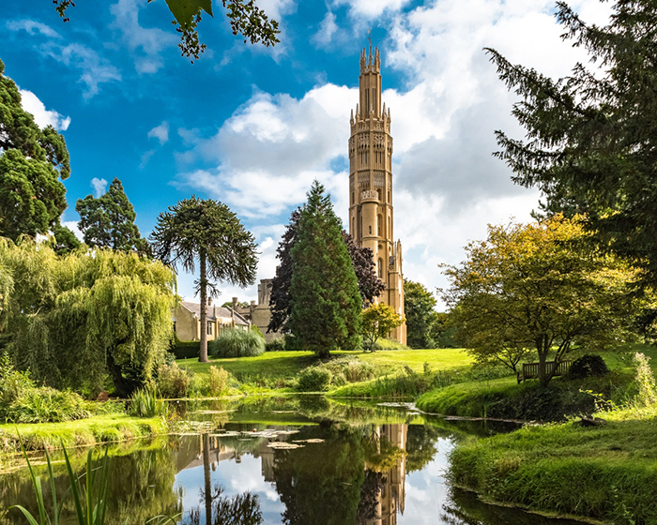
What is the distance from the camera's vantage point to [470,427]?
14.1 meters

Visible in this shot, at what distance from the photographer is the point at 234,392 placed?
2758 cm

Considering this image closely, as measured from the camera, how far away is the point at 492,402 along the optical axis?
53.5 ft

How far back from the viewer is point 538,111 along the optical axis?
7.98 m

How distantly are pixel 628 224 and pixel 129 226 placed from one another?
38.2 m

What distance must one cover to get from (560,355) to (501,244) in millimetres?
3936

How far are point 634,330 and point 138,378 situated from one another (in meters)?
16.7

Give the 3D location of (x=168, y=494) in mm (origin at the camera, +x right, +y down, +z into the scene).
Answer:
(-2541, 3689, 8109)

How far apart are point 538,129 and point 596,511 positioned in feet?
18.4

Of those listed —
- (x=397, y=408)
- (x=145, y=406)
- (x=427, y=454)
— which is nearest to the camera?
(x=427, y=454)

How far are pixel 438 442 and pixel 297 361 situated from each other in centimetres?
2448

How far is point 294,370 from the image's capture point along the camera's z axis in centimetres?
3378

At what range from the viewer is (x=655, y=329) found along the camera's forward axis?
12.1 meters

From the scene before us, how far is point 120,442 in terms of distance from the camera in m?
12.5

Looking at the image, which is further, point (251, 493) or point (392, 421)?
point (392, 421)

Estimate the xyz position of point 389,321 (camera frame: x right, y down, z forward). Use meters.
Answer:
(5.12, 4.96, 43.19)

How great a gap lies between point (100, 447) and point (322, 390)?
17768 mm

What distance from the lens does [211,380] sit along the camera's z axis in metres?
25.5

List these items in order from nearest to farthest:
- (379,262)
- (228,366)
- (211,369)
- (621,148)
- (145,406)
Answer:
(621,148), (145,406), (211,369), (228,366), (379,262)

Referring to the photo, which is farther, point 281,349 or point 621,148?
point 281,349

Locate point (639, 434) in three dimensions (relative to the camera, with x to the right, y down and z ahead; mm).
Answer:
(5093, 2819, 8359)

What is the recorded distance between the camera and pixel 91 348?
1577 cm

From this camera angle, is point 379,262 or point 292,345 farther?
point 379,262
